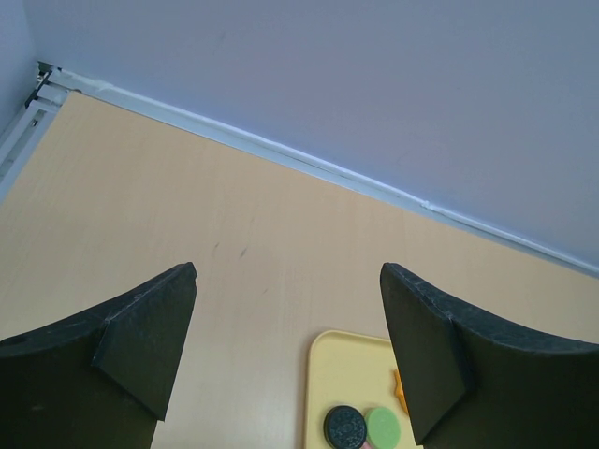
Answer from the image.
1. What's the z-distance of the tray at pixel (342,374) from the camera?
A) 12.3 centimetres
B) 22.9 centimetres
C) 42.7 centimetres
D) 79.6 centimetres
C
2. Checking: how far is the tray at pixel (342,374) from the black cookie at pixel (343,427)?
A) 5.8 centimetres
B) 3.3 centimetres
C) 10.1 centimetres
A
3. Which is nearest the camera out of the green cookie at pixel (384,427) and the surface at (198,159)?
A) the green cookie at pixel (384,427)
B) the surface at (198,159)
A
